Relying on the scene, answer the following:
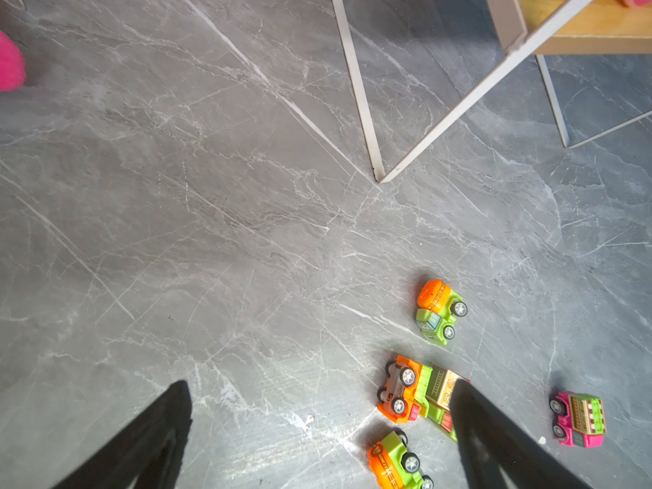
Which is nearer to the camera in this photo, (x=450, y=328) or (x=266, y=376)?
(x=266, y=376)

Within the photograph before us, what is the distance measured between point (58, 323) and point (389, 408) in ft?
0.847

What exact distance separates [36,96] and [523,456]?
1.130 feet

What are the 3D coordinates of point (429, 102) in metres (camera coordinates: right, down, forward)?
(0.119, -0.152, 0.313)

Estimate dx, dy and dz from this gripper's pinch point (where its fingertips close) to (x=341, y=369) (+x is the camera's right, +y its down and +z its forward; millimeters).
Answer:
(14, 54, 147)

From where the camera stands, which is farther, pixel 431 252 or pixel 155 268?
pixel 431 252

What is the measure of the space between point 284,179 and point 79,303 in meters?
0.180

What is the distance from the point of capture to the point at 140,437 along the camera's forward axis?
0.068 meters

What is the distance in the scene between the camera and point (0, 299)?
186mm

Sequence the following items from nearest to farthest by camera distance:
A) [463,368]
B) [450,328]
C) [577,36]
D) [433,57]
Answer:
[577,36] < [450,328] < [463,368] < [433,57]

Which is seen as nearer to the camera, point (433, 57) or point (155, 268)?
point (155, 268)

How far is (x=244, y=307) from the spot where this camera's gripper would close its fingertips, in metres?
0.148

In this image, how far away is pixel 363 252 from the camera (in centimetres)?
26.4

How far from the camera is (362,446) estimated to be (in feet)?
0.781

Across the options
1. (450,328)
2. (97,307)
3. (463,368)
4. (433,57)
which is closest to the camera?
(97,307)

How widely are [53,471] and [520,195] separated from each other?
0.481 metres

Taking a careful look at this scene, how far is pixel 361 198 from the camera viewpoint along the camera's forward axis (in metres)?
0.272

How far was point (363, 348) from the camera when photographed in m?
0.251

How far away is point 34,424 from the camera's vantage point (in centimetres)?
18.2

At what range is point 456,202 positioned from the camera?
0.302m

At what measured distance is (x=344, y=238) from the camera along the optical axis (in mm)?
261

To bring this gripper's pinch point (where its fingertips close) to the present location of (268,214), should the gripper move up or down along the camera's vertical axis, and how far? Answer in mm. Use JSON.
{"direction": "up", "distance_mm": 75}

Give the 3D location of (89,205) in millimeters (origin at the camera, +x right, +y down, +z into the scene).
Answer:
(-182, -28, 208)

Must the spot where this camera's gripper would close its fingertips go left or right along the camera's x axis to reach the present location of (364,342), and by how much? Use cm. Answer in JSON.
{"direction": "right", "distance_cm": 3.6}

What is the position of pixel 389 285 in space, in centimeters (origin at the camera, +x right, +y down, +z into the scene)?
(6.1, 3.7, 26.6)

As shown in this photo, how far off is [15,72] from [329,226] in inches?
9.60

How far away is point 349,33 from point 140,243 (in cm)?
28.9
